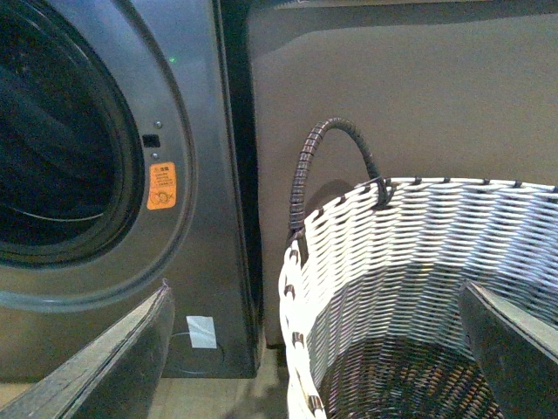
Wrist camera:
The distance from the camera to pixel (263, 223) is 19 in.
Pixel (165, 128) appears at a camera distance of 15 in.
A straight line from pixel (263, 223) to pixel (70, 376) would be 16 in long.
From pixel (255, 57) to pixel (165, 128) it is 5 in.
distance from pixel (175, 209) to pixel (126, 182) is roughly 3 in
